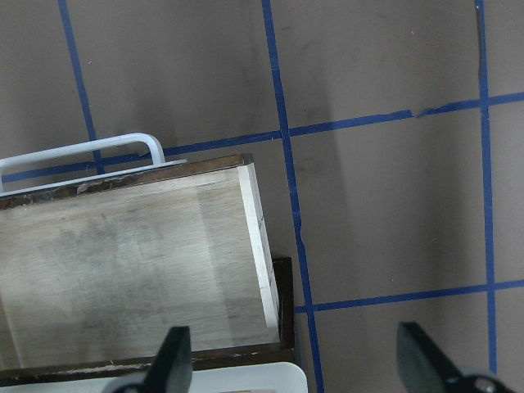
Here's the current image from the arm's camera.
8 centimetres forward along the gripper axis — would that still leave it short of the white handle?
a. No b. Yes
b.
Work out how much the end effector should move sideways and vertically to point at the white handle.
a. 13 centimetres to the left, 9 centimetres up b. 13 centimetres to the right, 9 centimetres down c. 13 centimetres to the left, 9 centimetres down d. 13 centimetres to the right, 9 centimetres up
a.
